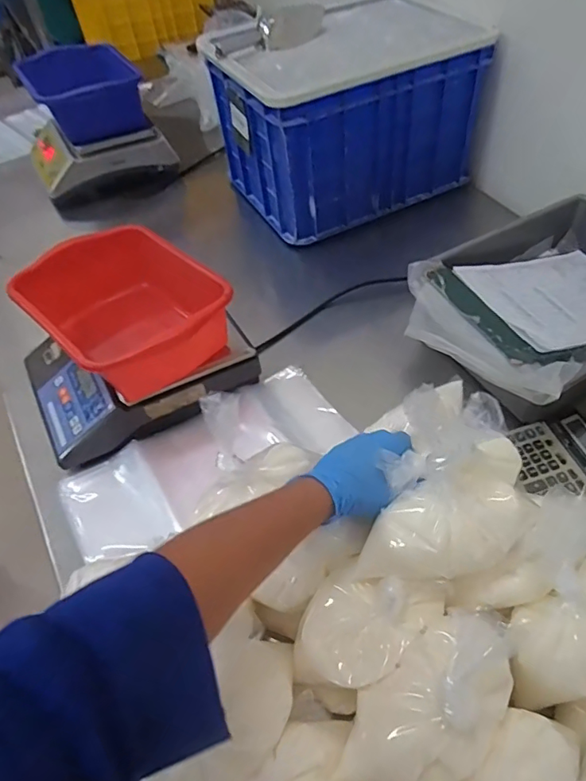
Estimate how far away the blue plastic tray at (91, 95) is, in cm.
108.4
